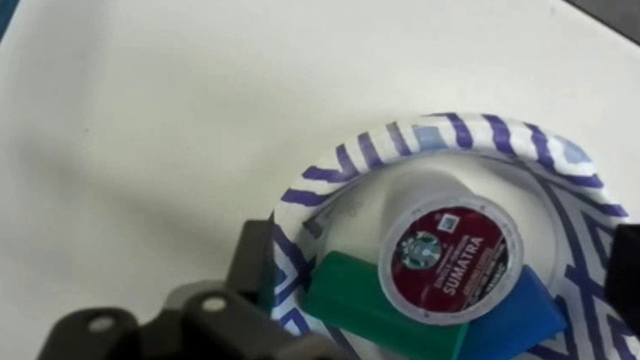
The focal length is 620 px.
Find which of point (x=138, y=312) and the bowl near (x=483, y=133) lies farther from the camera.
point (x=138, y=312)
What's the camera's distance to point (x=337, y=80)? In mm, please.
239 millimetres
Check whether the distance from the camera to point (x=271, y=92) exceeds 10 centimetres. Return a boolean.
true
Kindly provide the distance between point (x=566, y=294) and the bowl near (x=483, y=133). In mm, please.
98 millimetres
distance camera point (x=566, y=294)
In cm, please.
26.0 centimetres
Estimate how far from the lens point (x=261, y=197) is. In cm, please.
25.9 centimetres
